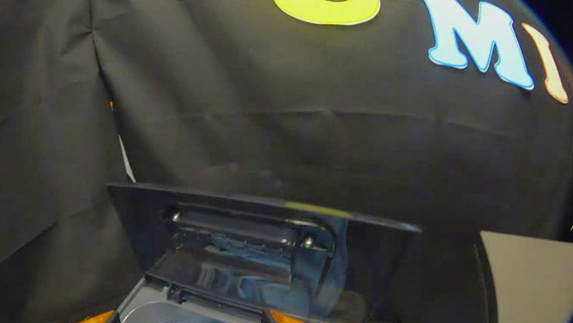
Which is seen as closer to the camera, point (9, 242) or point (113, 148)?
point (9, 242)

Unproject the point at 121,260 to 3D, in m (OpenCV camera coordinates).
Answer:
(-0.435, 0.305, 0.601)

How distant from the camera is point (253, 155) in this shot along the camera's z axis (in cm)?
66.7

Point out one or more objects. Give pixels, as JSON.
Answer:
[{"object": "lid", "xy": [256, 240]}]

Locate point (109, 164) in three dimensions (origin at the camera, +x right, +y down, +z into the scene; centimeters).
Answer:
(-44.3, -0.4, 59.9)

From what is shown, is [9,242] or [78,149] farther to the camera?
[78,149]

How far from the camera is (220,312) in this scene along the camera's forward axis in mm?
347

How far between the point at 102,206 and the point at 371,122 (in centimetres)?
71.1

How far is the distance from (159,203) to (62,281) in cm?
46.9

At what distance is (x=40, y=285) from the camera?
0.381 m

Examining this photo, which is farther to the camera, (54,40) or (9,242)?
(54,40)

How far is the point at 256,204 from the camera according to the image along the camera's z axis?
0.285m

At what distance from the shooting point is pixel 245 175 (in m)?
0.686

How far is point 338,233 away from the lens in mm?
274

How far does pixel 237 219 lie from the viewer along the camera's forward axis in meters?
0.306

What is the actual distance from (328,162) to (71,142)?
619 millimetres

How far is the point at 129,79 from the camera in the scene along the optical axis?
1.897ft

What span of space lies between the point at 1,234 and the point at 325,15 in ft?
2.949
